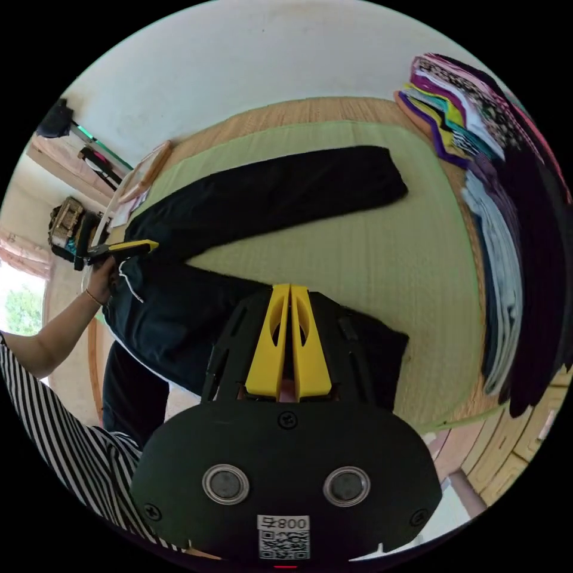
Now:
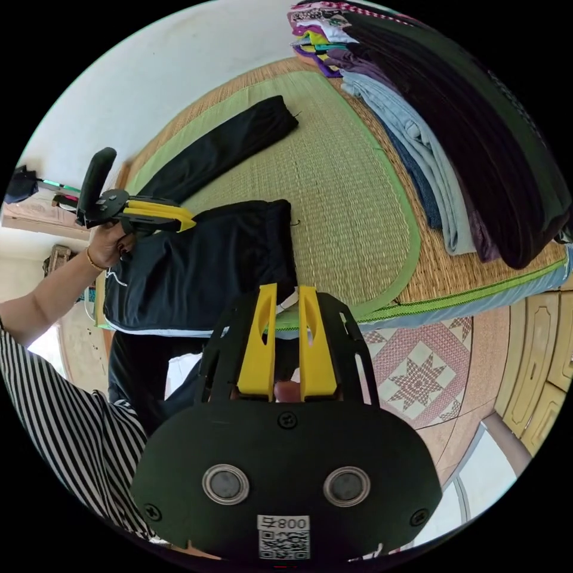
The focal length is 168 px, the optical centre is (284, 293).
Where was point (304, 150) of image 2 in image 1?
[422, 258]
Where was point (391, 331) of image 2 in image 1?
hidden
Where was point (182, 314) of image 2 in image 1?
hidden
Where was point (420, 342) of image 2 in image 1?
hidden
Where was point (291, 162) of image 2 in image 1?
[409, 267]
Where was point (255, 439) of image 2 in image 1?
on the gripper
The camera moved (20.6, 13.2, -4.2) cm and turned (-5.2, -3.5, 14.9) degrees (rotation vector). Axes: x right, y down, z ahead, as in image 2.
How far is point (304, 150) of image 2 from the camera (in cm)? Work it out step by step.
Same point in image 1: (422, 258)
Lens distortion: too large to triangulate
Estimated depth ≈ 26.5 cm
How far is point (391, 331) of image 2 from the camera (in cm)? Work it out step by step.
Same point in image 1: hidden, so can't triangulate
Estimated depth ≈ 78.5 cm
